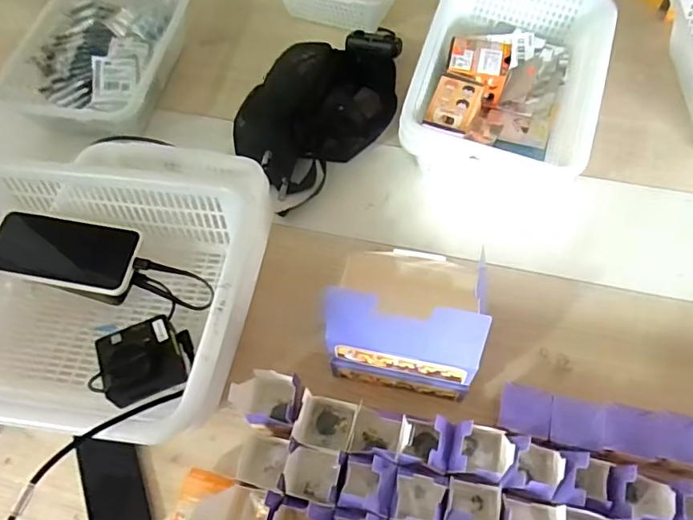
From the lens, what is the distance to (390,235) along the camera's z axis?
885 mm

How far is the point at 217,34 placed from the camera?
1.189 meters

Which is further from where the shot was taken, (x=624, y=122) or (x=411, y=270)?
(x=624, y=122)

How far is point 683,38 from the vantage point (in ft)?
3.019

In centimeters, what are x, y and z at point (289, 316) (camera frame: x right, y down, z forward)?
(-9.2, 9.2, 87.3)

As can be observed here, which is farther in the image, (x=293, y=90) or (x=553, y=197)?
(x=293, y=90)

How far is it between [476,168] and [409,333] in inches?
11.68

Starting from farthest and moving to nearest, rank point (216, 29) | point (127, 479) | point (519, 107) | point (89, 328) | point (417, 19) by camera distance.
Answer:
point (216, 29)
point (417, 19)
point (519, 107)
point (127, 479)
point (89, 328)

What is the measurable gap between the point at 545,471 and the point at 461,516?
0.137 m

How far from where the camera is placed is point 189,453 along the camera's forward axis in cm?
71.1

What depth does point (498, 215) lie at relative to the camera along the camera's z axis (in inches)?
32.06

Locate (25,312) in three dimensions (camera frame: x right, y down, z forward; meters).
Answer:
(-0.370, 0.061, 0.617)

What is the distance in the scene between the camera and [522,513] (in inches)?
23.99

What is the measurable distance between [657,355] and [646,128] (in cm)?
40.5

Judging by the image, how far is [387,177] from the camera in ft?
2.955

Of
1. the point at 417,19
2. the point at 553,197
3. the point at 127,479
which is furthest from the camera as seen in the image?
the point at 417,19

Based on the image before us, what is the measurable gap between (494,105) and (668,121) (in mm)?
326

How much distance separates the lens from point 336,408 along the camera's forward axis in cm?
69.8

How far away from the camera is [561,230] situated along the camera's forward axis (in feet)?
2.591

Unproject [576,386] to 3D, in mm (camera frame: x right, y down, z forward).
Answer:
(319, 175, 743)

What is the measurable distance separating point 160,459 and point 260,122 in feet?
1.790

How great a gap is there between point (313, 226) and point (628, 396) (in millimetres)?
524

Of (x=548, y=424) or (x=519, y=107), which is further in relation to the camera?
(x=519, y=107)
